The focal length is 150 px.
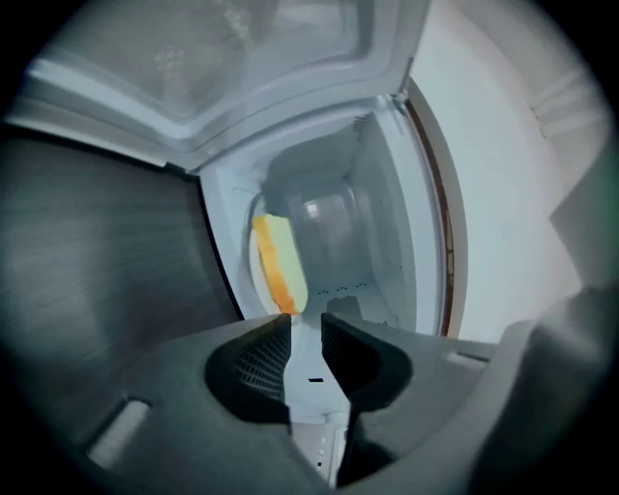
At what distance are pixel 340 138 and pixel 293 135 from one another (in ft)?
0.214

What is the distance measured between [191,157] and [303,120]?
0.134 meters

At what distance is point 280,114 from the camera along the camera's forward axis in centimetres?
11.3

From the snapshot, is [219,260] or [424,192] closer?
[424,192]

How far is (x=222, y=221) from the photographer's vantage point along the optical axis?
0.168 meters

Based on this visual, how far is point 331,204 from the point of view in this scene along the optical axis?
0.392 meters

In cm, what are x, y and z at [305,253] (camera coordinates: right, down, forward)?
(-1.3, 2.7, 43.4)

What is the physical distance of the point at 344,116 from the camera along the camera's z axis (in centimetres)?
11.8

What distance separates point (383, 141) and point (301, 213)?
0.306 meters

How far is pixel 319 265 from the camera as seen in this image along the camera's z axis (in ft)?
1.428

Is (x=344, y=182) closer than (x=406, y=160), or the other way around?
(x=406, y=160)

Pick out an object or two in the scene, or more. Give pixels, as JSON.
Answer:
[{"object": "white plate", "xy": [260, 277]}]

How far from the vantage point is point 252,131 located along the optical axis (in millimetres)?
124

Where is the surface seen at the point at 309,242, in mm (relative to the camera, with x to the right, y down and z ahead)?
(2, -8, 424)

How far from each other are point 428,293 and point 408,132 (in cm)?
17.3

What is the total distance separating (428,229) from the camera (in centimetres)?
12.0

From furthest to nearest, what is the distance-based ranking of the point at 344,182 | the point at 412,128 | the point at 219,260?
the point at 344,182
the point at 219,260
the point at 412,128

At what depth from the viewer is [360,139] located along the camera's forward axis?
0.169m
